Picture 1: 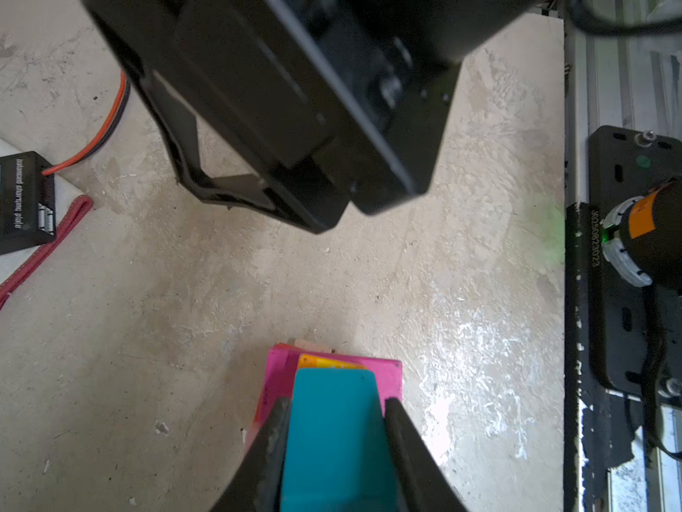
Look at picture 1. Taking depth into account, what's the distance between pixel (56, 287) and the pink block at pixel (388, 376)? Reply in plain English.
Somewhere around 24.7 centimetres.
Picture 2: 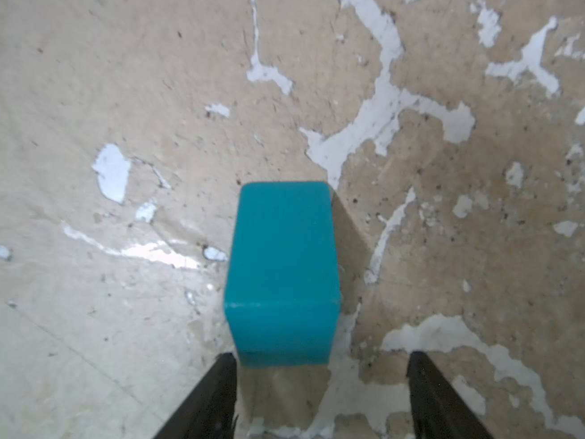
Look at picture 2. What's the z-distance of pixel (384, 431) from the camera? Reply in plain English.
Roughly 10.7 centimetres.
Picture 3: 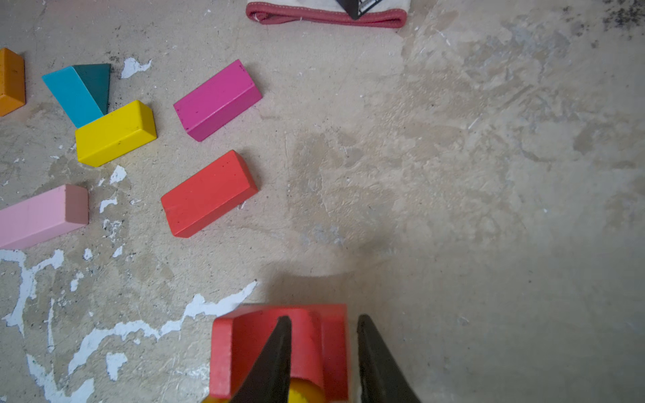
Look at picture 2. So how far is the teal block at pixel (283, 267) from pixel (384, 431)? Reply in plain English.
Roughly 7.2 centimetres.
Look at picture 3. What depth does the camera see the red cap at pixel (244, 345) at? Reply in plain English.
Maybe 10.6 centimetres.
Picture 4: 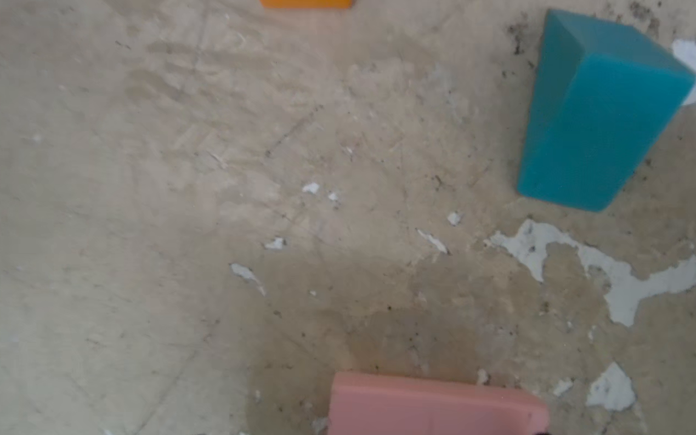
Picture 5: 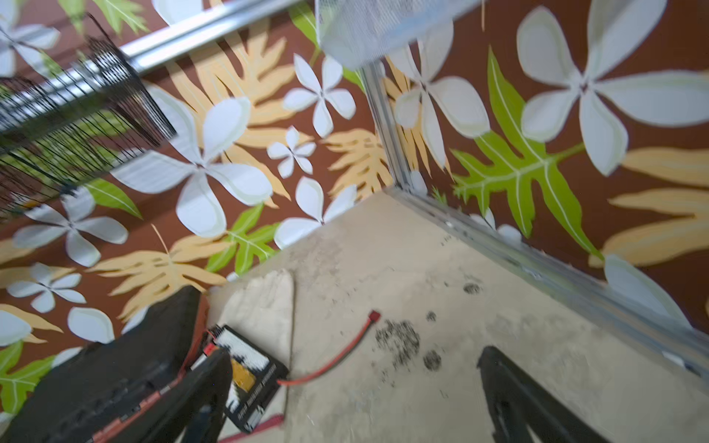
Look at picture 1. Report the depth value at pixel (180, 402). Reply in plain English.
Somewhere near 18.7 centimetres.
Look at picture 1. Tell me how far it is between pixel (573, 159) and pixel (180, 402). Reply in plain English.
Somewhere around 35.1 centimetres.
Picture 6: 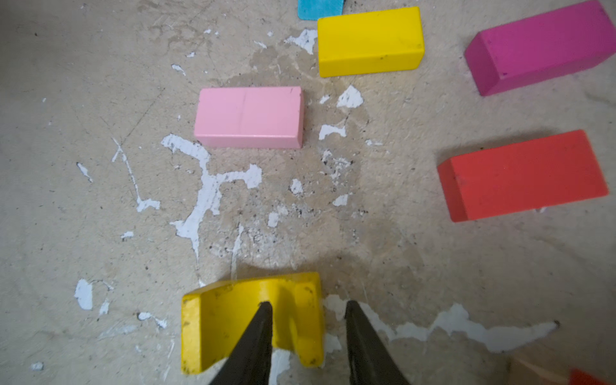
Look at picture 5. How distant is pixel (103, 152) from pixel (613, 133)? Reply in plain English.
Approximately 65.5 centimetres.
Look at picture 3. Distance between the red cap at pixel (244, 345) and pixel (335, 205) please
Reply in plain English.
Close to 8.9 centimetres.
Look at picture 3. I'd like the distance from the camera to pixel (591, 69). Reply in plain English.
About 14.8 centimetres.
